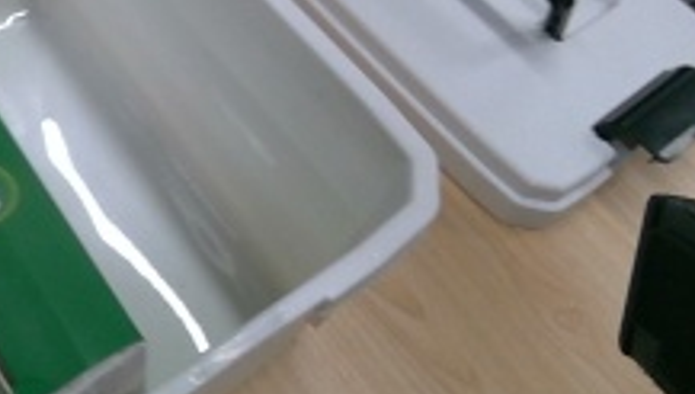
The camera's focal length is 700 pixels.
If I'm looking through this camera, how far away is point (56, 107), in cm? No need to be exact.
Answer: 31 cm
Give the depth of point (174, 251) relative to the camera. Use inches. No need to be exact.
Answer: 12 in
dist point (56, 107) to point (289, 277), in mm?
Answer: 137 mm
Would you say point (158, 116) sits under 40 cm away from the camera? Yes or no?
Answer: yes
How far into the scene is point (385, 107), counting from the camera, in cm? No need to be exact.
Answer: 20 cm
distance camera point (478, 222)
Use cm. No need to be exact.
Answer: 35 cm
